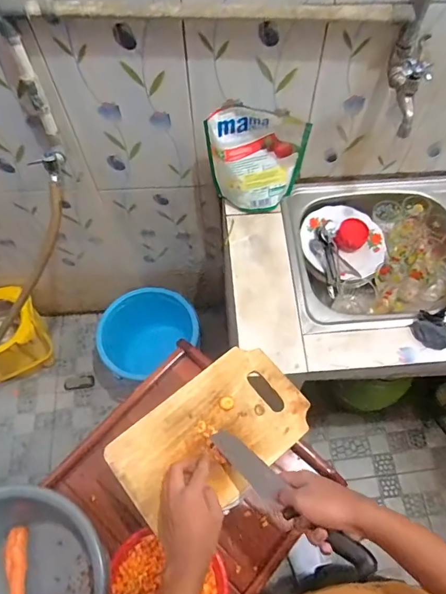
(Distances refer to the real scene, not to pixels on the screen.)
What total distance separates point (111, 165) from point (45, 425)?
95.0 centimetres

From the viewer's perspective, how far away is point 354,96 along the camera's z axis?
0.840m

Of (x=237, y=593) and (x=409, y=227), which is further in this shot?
(x=409, y=227)

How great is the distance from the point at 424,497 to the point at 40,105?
150.5cm

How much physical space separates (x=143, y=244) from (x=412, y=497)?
1.180 meters

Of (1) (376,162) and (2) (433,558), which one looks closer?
(2) (433,558)

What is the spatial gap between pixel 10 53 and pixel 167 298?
724 millimetres

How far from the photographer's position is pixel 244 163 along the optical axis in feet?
2.917

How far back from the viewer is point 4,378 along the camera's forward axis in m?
1.521

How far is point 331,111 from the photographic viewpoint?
0.875 m

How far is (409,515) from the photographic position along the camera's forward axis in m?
1.279

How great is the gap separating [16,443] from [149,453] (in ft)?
3.352

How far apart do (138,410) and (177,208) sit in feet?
1.752

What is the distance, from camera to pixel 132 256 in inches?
53.05

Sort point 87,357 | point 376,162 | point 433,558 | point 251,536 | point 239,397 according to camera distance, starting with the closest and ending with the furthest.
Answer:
point 433,558, point 239,397, point 251,536, point 376,162, point 87,357

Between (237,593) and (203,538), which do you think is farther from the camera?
(237,593)

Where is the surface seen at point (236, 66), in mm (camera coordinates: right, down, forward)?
(26, -418, 785)

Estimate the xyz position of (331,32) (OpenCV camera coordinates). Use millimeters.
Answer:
(188, -453, 736)

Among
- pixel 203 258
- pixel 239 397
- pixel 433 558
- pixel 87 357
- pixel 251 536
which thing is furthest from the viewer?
pixel 87 357

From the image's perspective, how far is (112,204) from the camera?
110.0 cm

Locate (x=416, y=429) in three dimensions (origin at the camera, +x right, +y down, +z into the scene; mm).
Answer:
(719, 495, 1491)

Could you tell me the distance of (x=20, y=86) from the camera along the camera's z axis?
803mm

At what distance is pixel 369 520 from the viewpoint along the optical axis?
1.384 feet
